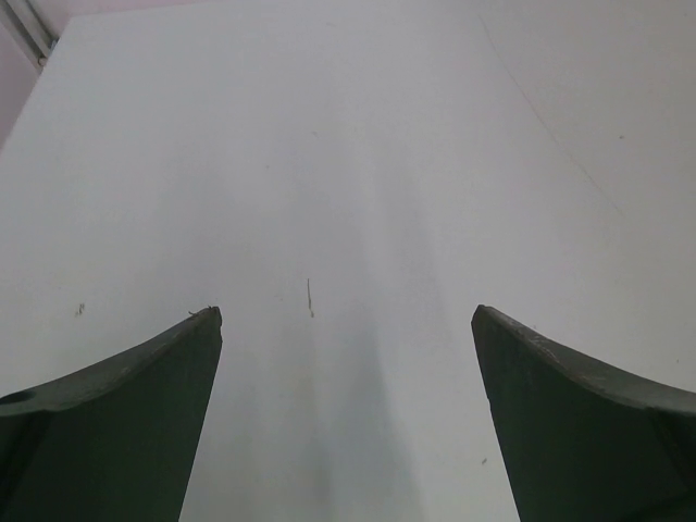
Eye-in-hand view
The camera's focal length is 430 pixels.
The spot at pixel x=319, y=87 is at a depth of 0.373 m.
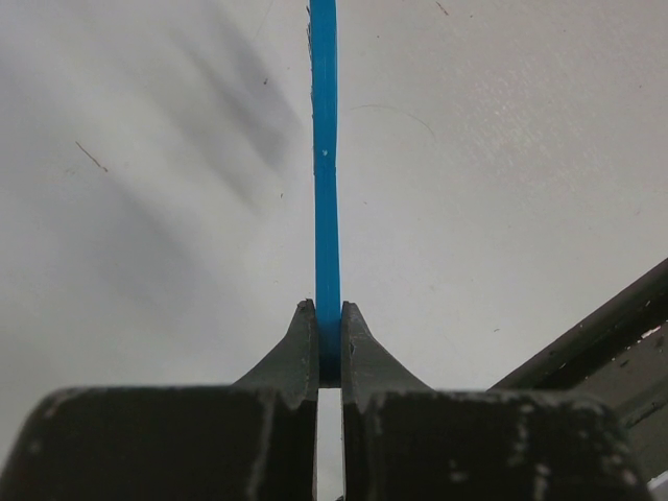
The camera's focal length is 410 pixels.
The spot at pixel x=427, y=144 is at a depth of 0.269 m.
